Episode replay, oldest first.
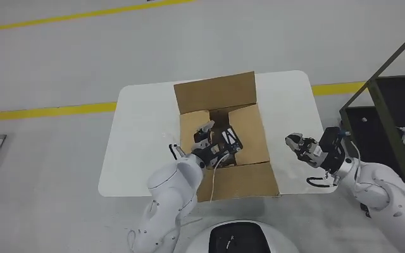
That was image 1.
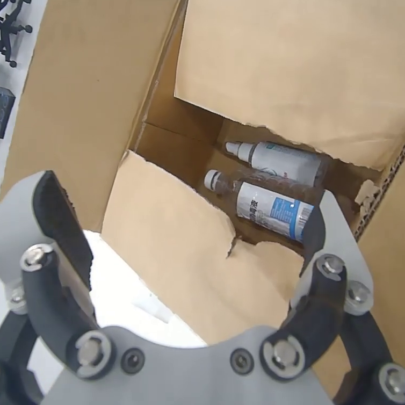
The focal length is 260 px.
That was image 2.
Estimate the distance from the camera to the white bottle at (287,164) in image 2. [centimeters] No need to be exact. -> 31cm
